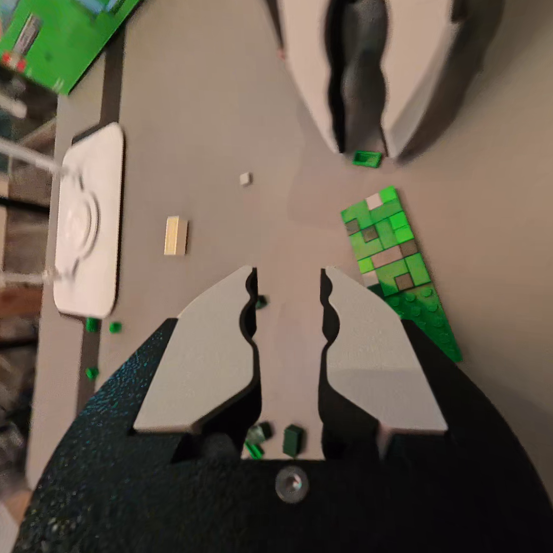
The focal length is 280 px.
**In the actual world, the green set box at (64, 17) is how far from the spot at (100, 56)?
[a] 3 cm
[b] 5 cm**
[b] 5 cm

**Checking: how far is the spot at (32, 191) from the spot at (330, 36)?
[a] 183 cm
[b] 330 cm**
[b] 330 cm

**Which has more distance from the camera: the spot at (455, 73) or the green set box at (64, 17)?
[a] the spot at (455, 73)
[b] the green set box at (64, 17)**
[b] the green set box at (64, 17)

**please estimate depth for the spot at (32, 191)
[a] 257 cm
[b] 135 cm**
[a] 257 cm

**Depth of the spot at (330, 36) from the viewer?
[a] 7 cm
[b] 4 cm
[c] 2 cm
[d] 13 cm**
[d] 13 cm

